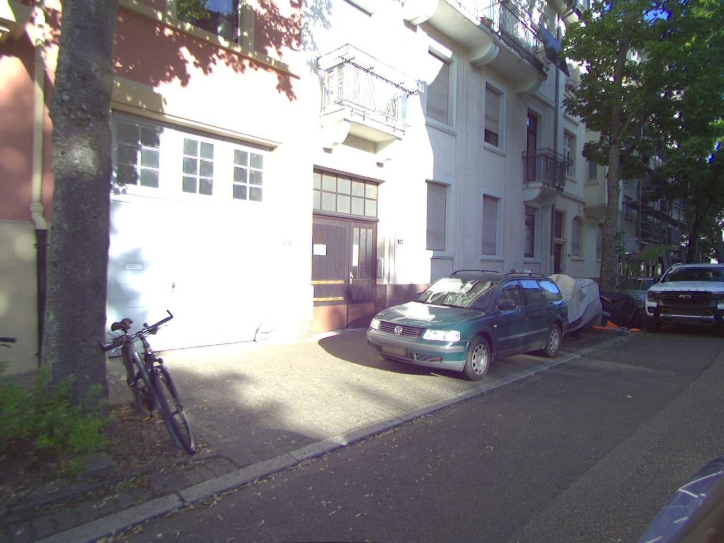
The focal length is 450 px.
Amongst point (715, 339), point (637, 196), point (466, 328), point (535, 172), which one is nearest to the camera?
point (466, 328)

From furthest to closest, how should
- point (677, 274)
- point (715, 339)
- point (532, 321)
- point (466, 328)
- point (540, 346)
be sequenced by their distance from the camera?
point (677, 274)
point (715, 339)
point (540, 346)
point (532, 321)
point (466, 328)

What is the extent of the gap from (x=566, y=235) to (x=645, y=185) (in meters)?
7.99

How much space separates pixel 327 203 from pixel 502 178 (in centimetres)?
768

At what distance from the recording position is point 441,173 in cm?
1229

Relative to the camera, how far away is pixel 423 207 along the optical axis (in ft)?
38.3

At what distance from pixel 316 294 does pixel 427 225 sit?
4261 mm

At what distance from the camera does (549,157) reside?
1574cm

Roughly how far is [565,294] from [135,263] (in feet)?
25.6

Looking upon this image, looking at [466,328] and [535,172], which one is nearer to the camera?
[466,328]

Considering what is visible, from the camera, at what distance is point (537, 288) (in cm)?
835

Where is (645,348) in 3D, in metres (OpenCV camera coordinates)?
(5.69, 1.48, 9.47)

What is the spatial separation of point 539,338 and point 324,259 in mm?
4387

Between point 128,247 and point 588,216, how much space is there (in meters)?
20.3

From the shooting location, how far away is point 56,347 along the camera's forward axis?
5508 mm

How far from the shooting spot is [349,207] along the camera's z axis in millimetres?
10053

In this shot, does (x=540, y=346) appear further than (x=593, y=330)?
No

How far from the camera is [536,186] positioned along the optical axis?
54.2 feet

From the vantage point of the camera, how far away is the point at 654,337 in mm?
10988

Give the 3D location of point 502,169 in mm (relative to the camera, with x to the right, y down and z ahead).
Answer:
(4541, -3190, 14931)

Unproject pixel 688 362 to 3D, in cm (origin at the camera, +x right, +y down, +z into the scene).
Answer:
(552, 148, 803)

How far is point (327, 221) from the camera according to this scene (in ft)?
31.4

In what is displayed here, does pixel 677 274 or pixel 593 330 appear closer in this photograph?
pixel 593 330
